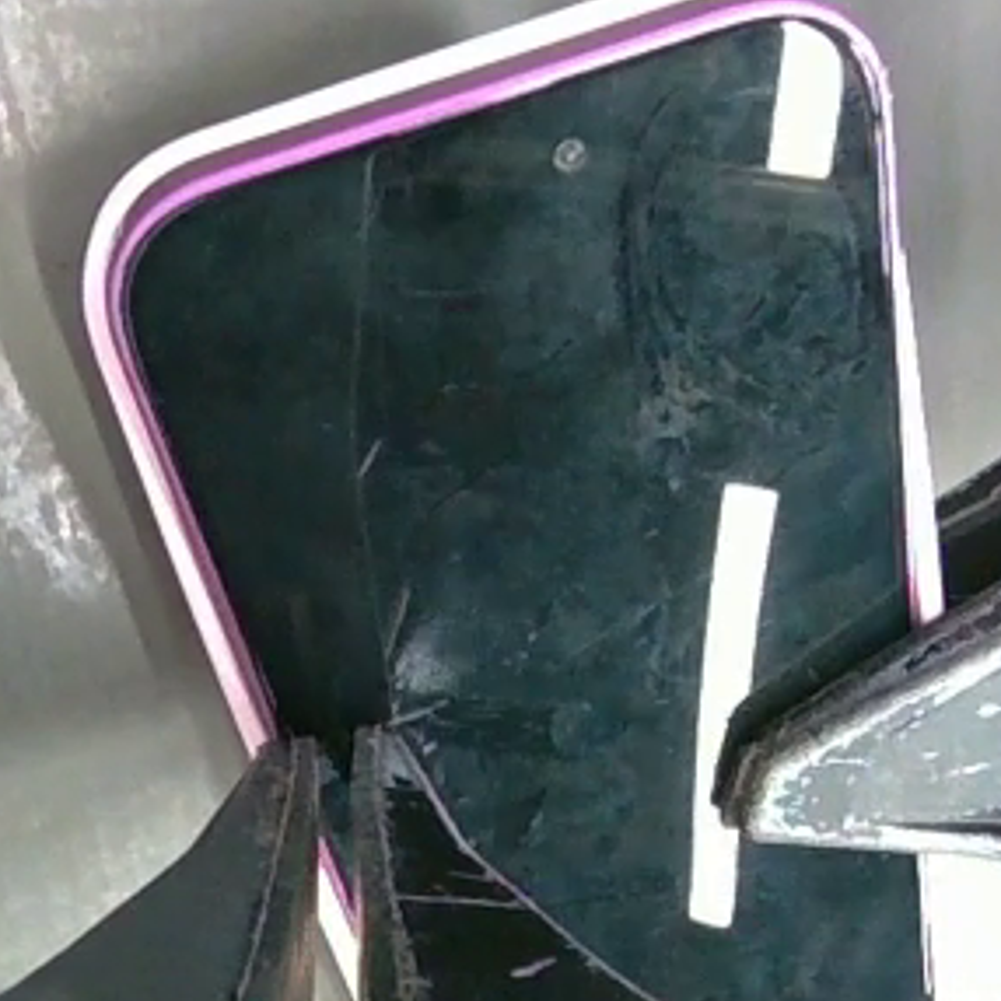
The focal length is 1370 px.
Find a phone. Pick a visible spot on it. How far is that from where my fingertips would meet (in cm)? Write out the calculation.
Where the fingertips would meet: pixel (331, 770), depth: about 14.9 cm
Phone: pixel (509, 355), depth: about 13.6 cm
Forward = object depth - fingertip depth = 13.6 - 14.9 = -1.3 cm
Right of the fingertips: about 1.8 cm
Down from the fingertips: about -4.3 cm
Total distance = sqrt(forward^2 + right^2 + down^2) = sqrt((-1.3)^2 + 1.8^2 + (-4.3)^2) = 4.8 cm
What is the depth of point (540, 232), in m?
0.132
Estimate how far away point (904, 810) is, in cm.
15.6
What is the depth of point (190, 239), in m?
0.126
